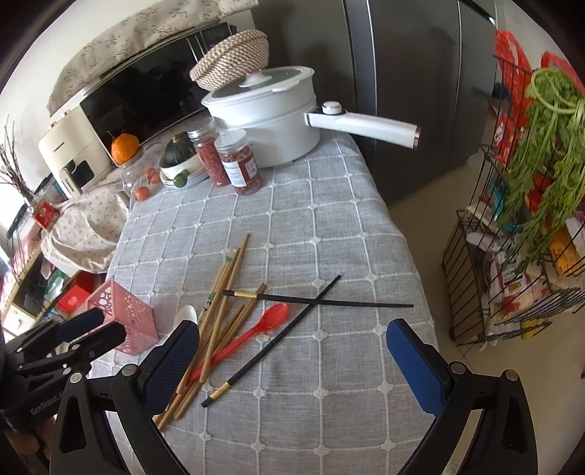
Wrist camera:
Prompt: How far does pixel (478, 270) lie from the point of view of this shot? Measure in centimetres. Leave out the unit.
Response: 34.1

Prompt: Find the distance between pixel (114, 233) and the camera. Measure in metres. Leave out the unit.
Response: 0.600

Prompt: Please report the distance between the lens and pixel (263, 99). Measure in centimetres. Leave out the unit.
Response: 30.6

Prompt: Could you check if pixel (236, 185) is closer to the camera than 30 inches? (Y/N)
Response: Y

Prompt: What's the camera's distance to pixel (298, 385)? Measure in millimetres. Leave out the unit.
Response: 227

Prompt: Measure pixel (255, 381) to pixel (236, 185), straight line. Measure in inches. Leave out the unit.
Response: 13.0

